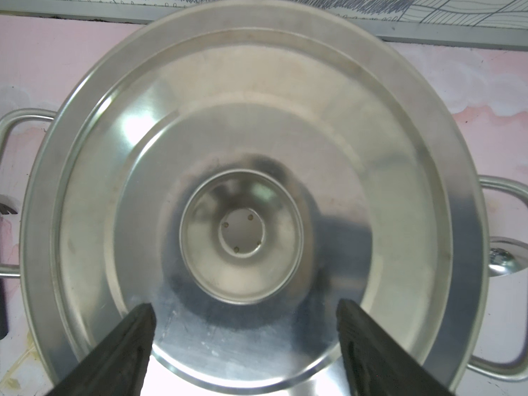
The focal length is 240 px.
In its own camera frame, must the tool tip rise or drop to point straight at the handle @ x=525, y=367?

The gripper, to aim squarely at the handle @ x=525, y=367, must move in the image down.

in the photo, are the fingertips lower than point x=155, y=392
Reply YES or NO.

NO.

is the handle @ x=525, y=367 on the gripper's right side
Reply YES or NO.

YES

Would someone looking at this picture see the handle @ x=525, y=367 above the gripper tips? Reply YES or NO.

NO.

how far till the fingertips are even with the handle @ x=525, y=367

The gripper's remaining advance to be level with the handle @ x=525, y=367 is 0.6 cm.

